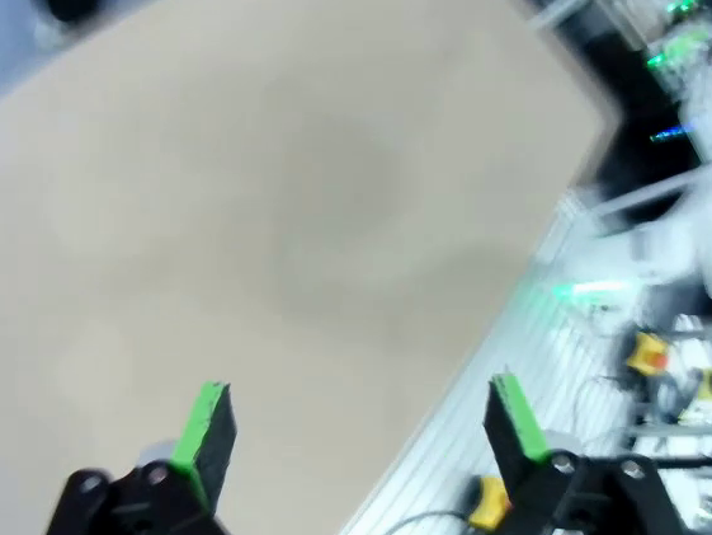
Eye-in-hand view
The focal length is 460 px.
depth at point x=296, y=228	488 millimeters.
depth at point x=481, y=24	704 millimeters.
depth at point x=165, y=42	461 millimeters.
